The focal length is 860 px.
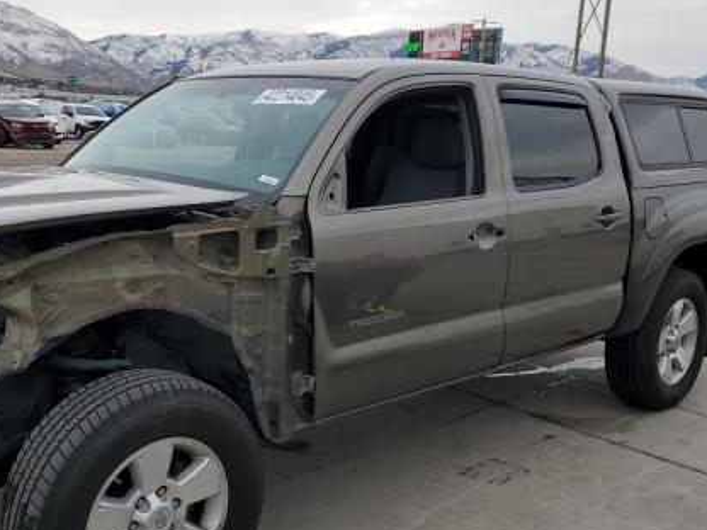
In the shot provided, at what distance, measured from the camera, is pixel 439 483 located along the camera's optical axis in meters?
4.01

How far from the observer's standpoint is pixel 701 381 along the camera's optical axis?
5.85 meters

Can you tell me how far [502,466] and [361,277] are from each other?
5.18ft

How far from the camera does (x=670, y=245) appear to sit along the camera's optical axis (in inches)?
186

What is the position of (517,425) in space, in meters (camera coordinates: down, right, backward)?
(0.90, 0.91, -4.84)

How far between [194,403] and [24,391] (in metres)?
0.67

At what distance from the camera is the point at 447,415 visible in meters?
4.92

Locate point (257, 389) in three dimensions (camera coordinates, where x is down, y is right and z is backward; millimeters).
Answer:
(440, -338, -2999)

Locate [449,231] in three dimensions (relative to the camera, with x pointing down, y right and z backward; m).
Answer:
(-0.13, 0.38, -3.51)

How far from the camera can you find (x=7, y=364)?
2440mm

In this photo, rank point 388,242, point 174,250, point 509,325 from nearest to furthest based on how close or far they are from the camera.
point 174,250, point 388,242, point 509,325

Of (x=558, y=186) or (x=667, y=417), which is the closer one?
(x=558, y=186)

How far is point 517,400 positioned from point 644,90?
1916 millimetres

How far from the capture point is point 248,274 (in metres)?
2.90

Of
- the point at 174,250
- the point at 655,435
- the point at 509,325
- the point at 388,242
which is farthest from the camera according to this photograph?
the point at 655,435

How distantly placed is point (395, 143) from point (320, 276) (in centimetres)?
101

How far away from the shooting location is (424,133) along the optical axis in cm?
381

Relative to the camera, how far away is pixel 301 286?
10.00 ft

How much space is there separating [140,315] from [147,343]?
0.21m

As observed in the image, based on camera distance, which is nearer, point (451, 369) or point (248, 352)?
point (248, 352)

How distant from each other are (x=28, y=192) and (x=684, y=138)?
3796 millimetres

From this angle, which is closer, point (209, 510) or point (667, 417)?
point (209, 510)

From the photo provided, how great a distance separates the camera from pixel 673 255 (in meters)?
4.76
